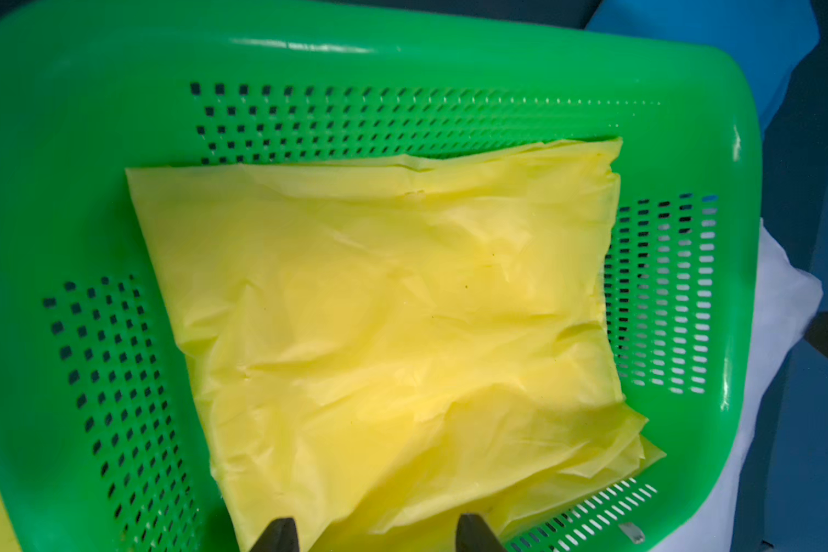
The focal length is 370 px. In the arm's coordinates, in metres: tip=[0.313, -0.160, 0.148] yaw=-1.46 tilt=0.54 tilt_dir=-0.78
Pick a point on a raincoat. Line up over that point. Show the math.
Raincoat: pixel (401, 308)
Spot straight below the gripper: (300, 376)
Offset right in the picture: about 0.055 m
Offset up in the picture: about 0.027 m
Picture right, in the arm's axes = (cos(yaw), sin(yaw)) = (cos(-1.46), sin(-1.46)) = (0.111, -0.994)
Picture up, in the arm's axes = (-sin(yaw), cos(yaw)) = (0.994, 0.111)
Move = offset right * picture right + offset up * picture up = 0.055 * (0.111, -0.994) + 0.027 * (0.994, 0.111) = (0.033, -0.052) m
New position = tip + move = (0.313, -0.160) + (0.033, -0.052) = (0.346, -0.212) m
Distance to move = sqrt(0.033^2 + (-0.052)^2) = 0.062 m
Already lined up (within 0.02 m)? 0.062 >= 0.02, so no
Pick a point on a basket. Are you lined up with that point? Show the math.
Basket: pixel (3, 212)
Spot straight below the gripper: (300, 376)
Offset right in the picture: about -0.087 m
Offset up in the picture: about 0.070 m
Picture right, in the arm's axes = (cos(yaw), sin(yaw)) = (cos(-1.46), sin(-1.46)) = (0.111, -0.994)
Picture up, in the arm's axes = (-sin(yaw), cos(yaw)) = (0.994, 0.111)
Move = offset right * picture right + offset up * picture up = -0.087 * (0.111, -0.994) + 0.070 * (0.994, 0.111) = (0.060, 0.094) m
New position = tip + move = (0.313, -0.160) + (0.060, 0.094) = (0.373, -0.066) m
Distance to move = sqrt(0.060^2 + 0.094^2) = 0.112 m
Lined up (within 0.02 m)? 0.112 >= 0.02, so no
